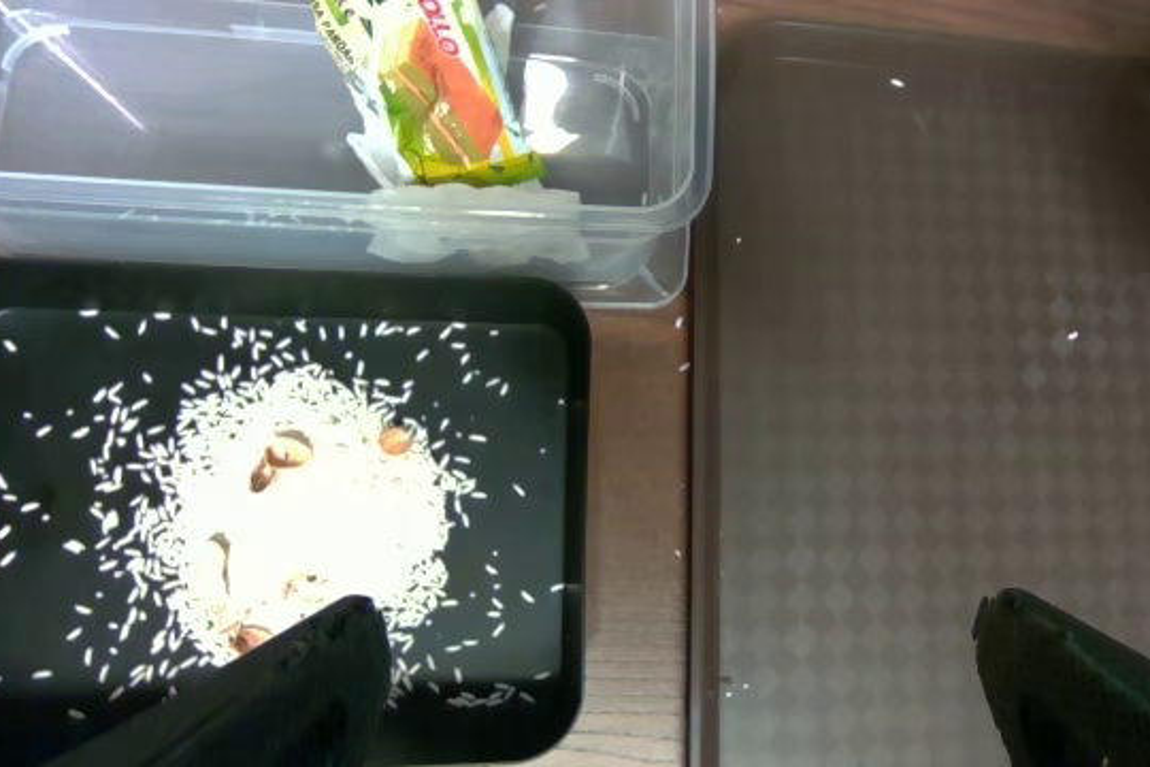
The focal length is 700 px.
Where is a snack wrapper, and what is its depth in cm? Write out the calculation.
Pixel: (409, 45)
Opposite edges: (360, 110), (496, 66)
Size in pixels = sqrt((496 - 360)**2 + (110 - 66)**2) = 143 px
Real size ~ 5.5 cm
Depth = focal length * real size / size in pixels = 700 * 5.5 / 143 = 26.9 cm
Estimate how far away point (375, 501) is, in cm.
29.7
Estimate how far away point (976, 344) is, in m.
0.347
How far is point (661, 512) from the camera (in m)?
0.315
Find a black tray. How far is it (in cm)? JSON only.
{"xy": [69, 358], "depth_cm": 29.2}
